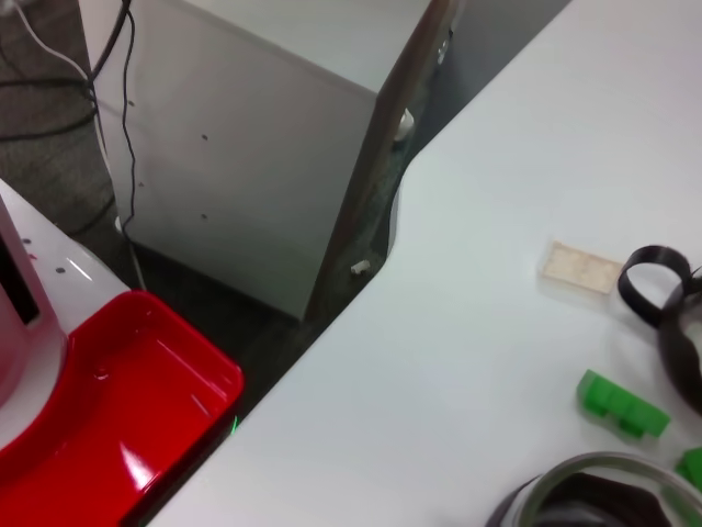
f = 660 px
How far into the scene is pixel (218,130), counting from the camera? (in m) Somewhere near 0.752m.
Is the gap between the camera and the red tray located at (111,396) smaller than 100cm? Yep.
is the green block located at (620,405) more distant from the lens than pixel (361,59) Nope.
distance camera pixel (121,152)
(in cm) That's 88.2cm.
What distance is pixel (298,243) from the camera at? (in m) About 0.886m.
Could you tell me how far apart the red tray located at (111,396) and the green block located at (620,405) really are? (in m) ~0.627m
